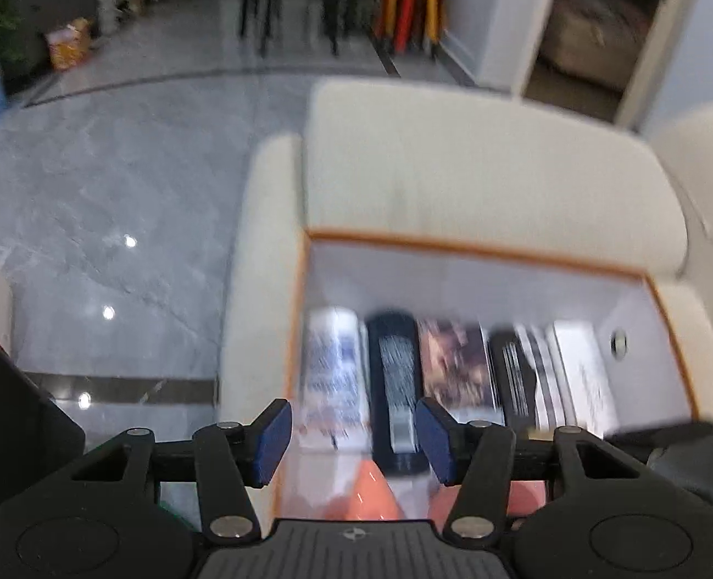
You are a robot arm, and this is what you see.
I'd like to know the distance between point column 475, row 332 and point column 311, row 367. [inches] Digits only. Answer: 5.7
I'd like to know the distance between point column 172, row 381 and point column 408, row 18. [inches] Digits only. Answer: 81.8
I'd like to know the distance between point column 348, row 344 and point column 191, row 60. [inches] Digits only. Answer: 86.2
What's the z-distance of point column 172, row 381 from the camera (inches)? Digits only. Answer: 28.6
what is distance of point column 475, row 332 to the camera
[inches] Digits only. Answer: 13.5
